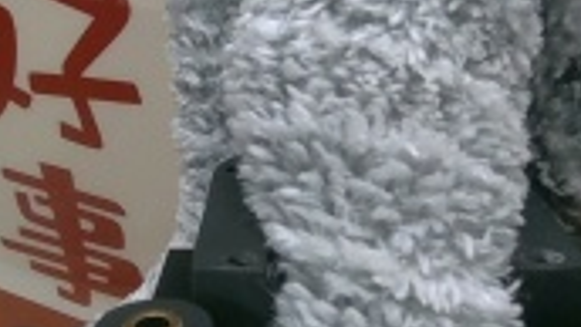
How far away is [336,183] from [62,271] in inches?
5.90

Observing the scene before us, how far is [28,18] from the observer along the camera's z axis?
0.160 metres

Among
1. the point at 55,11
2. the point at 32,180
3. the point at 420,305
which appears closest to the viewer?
the point at 420,305

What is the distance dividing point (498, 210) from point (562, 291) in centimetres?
1.1

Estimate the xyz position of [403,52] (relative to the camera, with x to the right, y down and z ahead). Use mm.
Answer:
(12, -12, 77)

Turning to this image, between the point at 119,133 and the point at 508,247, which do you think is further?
the point at 119,133

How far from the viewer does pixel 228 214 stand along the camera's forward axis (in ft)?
0.278

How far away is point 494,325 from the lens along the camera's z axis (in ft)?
0.245

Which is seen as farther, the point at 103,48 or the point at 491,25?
the point at 103,48

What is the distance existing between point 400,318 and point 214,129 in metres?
0.035

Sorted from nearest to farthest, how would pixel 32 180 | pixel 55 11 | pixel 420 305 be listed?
pixel 420 305 → pixel 55 11 → pixel 32 180

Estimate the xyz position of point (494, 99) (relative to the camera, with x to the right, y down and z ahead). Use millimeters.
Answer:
(22, -7, 80)

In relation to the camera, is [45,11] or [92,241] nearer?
[45,11]

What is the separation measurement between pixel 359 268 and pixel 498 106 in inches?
0.92

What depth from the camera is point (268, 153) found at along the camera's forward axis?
3.16 inches

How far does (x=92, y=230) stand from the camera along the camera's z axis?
193 mm

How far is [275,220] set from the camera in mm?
80

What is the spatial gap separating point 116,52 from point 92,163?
0.111ft

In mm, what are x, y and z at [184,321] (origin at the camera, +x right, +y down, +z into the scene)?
(-10, 16, 72)

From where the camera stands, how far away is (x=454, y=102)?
0.078 meters

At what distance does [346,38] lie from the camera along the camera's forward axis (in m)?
0.077

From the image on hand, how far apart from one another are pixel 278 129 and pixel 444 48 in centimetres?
2.0

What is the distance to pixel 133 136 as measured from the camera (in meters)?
0.170
